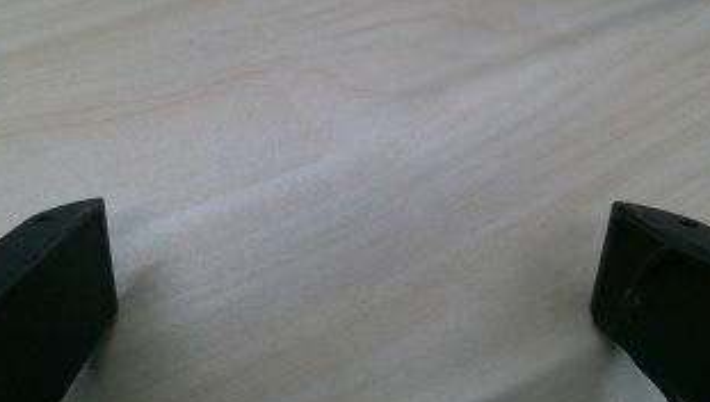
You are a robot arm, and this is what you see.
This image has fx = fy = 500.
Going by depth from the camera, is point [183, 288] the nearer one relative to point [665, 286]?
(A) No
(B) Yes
A
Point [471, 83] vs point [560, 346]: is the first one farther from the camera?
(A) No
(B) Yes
B
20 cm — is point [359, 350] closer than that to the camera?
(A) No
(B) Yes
B
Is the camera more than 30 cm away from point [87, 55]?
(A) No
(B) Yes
A
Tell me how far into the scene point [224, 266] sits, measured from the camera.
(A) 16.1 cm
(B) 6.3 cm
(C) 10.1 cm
C
